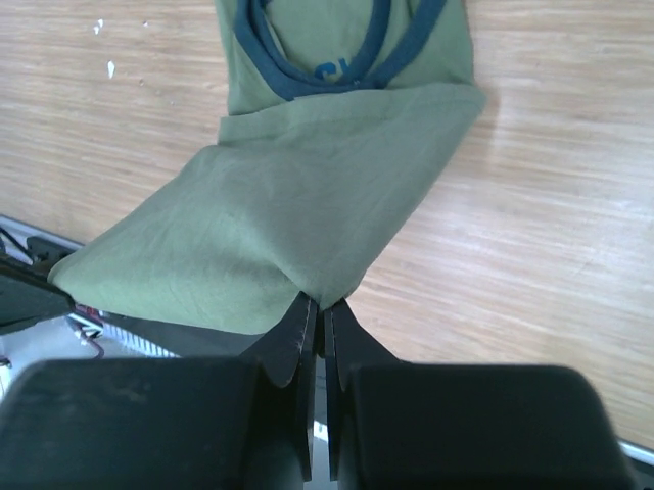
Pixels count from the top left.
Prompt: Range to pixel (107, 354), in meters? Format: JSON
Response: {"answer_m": 0.584}

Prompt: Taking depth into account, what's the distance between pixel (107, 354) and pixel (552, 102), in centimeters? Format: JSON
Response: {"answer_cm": 62.7}

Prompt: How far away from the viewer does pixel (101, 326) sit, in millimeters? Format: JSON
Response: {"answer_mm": 569}

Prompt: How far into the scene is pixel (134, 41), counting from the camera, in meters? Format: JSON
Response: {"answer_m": 0.399}

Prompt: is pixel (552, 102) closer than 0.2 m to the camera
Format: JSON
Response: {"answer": false}

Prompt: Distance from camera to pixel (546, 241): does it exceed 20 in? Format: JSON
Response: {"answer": false}

